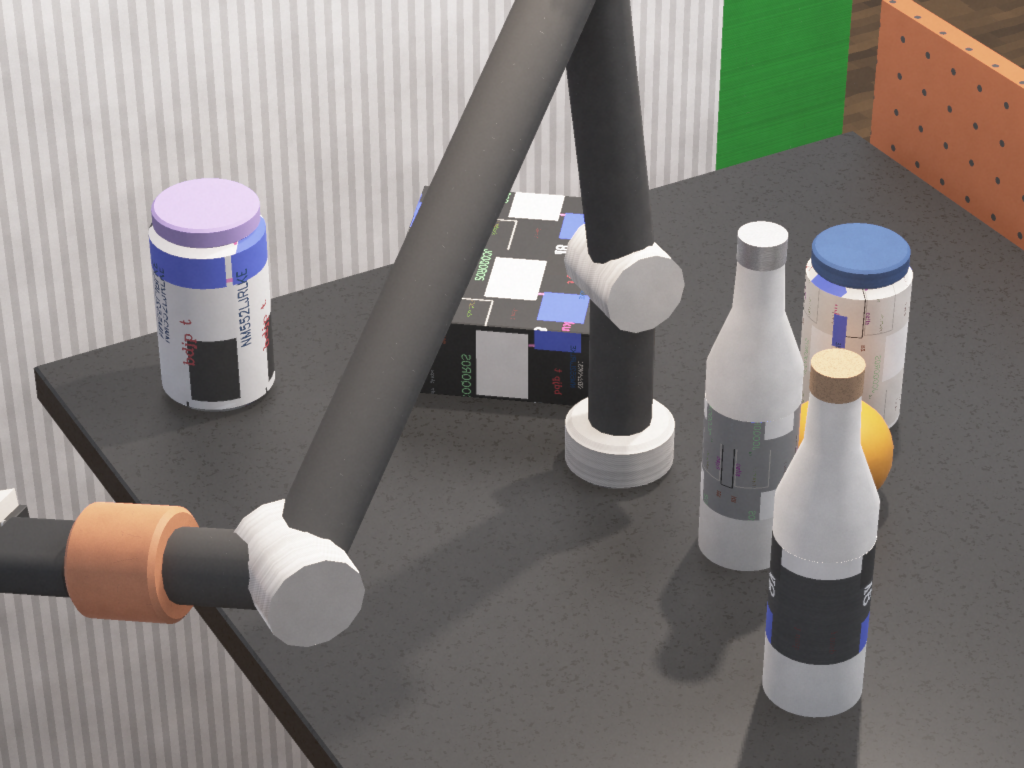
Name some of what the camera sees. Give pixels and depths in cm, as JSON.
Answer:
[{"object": "jar", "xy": [860, 307], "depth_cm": 172.2}]

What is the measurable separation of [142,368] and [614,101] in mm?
457

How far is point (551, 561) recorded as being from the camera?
65.96 inches

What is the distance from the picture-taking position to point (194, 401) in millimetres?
1808

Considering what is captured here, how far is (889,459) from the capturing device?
1.70m

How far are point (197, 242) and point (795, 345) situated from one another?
0.41 metres

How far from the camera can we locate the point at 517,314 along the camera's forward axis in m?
1.81

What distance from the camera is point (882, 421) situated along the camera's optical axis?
1704 millimetres

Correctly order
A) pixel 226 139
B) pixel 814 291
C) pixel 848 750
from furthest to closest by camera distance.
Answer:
pixel 226 139
pixel 814 291
pixel 848 750

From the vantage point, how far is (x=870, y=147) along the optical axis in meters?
2.14

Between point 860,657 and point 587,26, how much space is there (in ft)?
1.33

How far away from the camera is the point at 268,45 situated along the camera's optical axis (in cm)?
208.9

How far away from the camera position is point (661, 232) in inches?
79.63

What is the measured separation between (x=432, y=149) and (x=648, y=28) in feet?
0.73

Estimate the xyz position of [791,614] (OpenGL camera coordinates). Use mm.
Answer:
(162, -134, -1514)

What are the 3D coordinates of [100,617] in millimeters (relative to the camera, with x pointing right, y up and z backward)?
(-228, -129, -1446)

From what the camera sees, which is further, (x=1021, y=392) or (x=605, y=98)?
(x=1021, y=392)

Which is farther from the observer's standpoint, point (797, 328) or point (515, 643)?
point (797, 328)
